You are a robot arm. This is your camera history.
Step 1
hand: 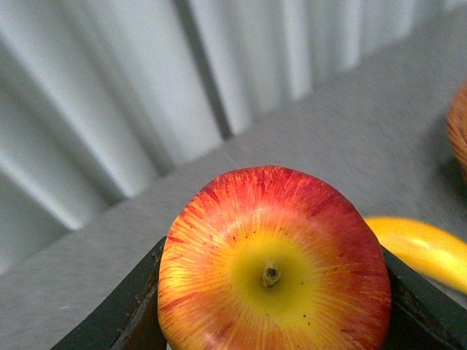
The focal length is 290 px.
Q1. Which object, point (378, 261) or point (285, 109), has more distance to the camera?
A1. point (285, 109)

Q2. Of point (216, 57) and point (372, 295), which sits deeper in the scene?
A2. point (216, 57)

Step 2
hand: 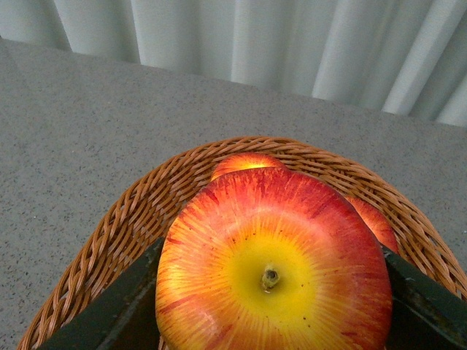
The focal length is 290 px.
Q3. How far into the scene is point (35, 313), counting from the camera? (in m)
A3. 0.218

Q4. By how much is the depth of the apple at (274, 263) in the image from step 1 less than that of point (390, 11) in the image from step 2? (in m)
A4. 0.313

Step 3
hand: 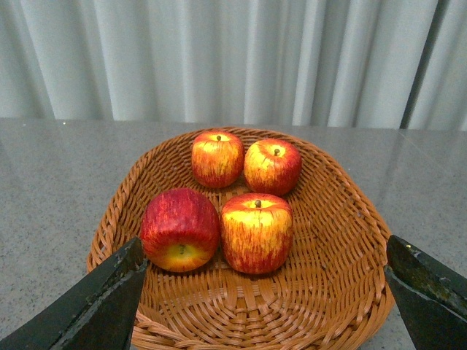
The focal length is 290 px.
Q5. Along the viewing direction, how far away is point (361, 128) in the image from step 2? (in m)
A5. 0.417

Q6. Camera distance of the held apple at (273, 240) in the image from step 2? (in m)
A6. 0.071

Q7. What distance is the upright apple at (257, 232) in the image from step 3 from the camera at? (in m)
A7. 0.237

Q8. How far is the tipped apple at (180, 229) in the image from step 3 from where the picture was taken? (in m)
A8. 0.229

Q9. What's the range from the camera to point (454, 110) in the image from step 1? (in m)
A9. 0.249

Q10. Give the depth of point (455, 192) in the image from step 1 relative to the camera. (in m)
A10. 0.267

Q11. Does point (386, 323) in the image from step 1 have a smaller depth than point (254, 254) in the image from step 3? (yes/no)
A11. yes

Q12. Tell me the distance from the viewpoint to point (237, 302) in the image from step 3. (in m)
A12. 0.242

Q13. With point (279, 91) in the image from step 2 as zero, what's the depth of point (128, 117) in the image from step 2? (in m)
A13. -0.083

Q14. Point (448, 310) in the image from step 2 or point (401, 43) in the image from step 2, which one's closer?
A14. point (448, 310) in the image from step 2

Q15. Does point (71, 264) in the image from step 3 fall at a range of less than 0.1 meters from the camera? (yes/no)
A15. no

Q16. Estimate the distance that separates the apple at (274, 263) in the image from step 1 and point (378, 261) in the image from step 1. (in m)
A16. 0.026

